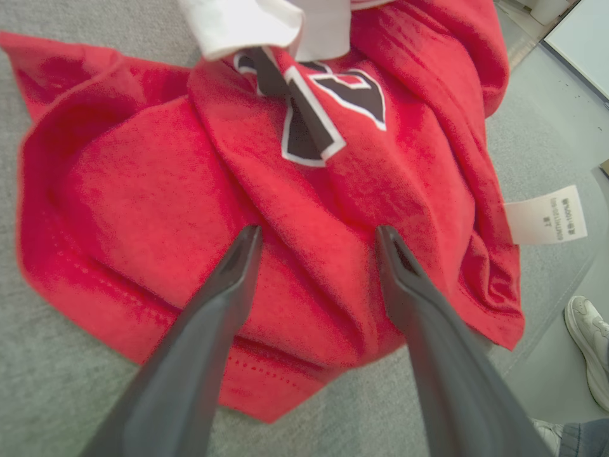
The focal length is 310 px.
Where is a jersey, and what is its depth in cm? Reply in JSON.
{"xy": [157, 202], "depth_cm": 9.1}
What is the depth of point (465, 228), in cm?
11.9
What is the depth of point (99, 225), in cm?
8.6
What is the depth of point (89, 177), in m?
0.09
